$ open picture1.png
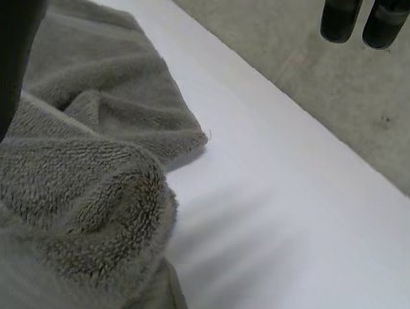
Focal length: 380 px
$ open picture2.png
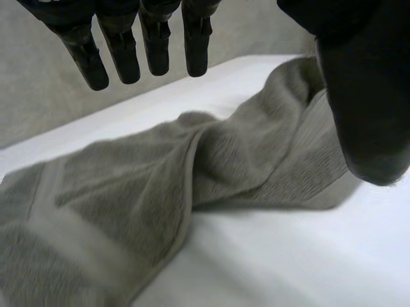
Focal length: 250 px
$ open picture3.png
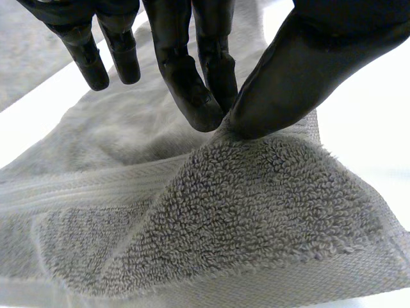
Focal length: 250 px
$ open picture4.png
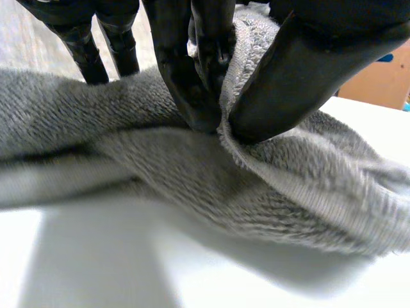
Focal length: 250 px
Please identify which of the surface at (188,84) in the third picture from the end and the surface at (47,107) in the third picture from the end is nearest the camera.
the surface at (47,107) in the third picture from the end
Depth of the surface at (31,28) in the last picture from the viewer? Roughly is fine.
0.57 m from the camera.
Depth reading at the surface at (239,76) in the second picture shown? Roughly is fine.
About 0.73 m.
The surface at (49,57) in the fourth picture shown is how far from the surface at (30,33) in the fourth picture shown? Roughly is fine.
~0.06 m
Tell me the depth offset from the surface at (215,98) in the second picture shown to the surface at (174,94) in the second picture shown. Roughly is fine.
That's about 0.10 m.
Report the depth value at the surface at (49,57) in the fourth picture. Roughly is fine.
Roughly 0.61 m.
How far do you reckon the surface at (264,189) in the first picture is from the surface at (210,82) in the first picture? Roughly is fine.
Roughly 0.23 m in a straight line.
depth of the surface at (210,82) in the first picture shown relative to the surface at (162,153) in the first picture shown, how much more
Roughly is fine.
by 0.20 m
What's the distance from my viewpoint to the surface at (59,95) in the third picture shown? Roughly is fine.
The surface at (59,95) in the third picture shown sits about 0.57 m away.
